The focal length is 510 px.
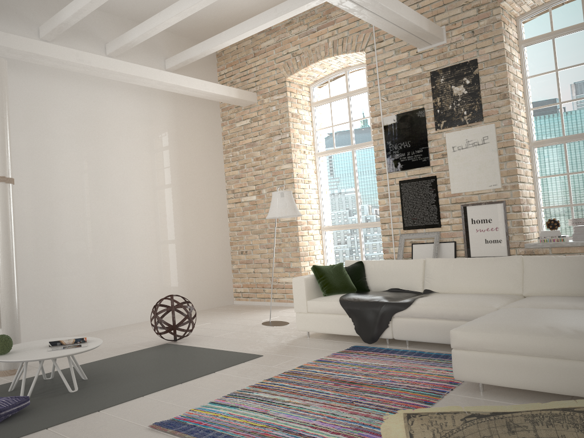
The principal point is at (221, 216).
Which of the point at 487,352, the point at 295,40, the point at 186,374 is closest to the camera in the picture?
the point at 487,352

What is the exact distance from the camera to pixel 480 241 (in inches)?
246

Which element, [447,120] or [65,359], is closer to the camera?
[65,359]

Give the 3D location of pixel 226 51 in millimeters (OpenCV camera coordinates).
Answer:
(77, -3015, 9304)

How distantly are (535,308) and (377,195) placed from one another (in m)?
4.23

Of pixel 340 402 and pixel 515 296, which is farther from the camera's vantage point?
pixel 515 296

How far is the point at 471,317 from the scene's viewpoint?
4346 millimetres

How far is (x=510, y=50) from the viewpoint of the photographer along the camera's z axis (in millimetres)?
6234

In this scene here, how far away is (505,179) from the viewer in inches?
239

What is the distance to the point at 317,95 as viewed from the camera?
28.7 ft

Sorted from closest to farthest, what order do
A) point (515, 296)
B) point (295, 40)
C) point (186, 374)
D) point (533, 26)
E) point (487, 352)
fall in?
point (487, 352), point (186, 374), point (515, 296), point (533, 26), point (295, 40)

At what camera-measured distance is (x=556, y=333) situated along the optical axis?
9.97 ft

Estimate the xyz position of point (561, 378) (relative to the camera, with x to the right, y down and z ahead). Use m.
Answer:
(1.99, 0.95, 2.98)

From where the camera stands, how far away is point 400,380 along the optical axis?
12.3 feet

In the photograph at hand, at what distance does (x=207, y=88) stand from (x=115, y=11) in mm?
1824

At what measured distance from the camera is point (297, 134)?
8439 millimetres

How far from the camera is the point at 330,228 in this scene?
8539mm

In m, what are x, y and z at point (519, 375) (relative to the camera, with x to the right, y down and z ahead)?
(1.84, 0.98, 3.14)

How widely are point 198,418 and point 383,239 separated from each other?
4.73 metres

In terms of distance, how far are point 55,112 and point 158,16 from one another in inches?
76.4

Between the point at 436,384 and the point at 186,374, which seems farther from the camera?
the point at 186,374

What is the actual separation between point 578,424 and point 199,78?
25.7ft

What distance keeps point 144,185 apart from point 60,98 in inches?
70.8
